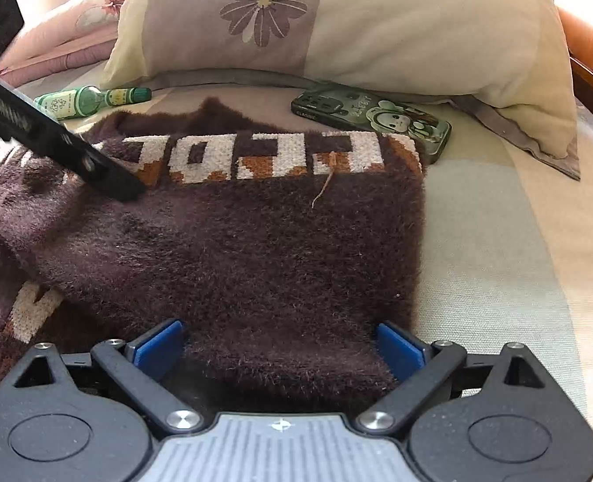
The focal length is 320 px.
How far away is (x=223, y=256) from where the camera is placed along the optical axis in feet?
0.514

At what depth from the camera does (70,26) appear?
0.475 metres

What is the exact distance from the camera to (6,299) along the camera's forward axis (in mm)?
154

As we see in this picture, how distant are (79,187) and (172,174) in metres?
0.076

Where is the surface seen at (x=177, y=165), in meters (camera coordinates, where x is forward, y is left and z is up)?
(0.197, 0.077, 0.050)

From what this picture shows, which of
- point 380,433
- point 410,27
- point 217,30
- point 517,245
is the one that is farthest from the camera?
point 217,30

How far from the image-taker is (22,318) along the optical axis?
146 millimetres

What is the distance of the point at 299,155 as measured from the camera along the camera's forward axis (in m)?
0.194

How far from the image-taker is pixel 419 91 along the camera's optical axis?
28.8 centimetres

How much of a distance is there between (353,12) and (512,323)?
295 mm

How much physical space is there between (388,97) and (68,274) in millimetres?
322

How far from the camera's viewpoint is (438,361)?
0.077 metres

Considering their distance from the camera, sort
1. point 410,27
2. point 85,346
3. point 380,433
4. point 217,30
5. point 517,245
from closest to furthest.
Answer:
point 380,433 < point 85,346 < point 517,245 < point 410,27 < point 217,30

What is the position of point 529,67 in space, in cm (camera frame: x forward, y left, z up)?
(21.7, -22.5, 16.6)

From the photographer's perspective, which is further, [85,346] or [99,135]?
[99,135]

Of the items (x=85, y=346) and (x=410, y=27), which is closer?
(x=85, y=346)

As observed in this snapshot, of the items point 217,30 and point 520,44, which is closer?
point 520,44

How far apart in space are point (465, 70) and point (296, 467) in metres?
0.332

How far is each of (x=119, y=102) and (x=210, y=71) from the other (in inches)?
5.13

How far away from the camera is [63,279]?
0.469 ft

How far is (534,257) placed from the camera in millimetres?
176

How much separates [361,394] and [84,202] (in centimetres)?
20.0

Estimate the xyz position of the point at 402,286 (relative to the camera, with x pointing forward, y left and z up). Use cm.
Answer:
(14.7, -5.0, -2.1)
